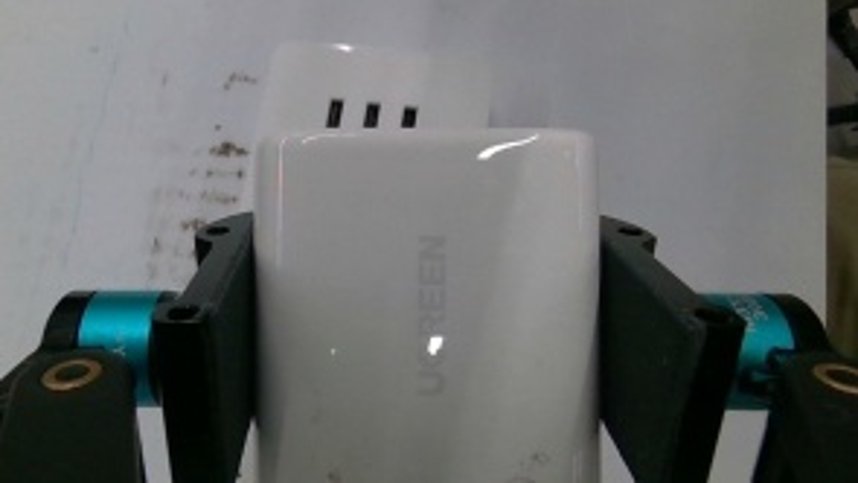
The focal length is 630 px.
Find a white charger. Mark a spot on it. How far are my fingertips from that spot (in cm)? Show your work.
Where the fingertips would meet: pixel (417, 264), depth ≈ 11.2 cm
White charger: pixel (426, 245), depth ≈ 9.2 cm
Forward = object depth - fingertip depth = 9.2 - 11.2 = -2.0 cm
Right of the fingertips ≈ 0.0 cm
Down from the fingertips ≈ -0.3 cm
Distance = sqrt(forward^2 + right^2 + down^2) = sqrt((-2.0)^2 + 0.0^2 + (-0.3)^2) = 2.0 cm
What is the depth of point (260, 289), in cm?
9.4
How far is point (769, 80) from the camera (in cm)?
25.4
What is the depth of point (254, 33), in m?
0.282
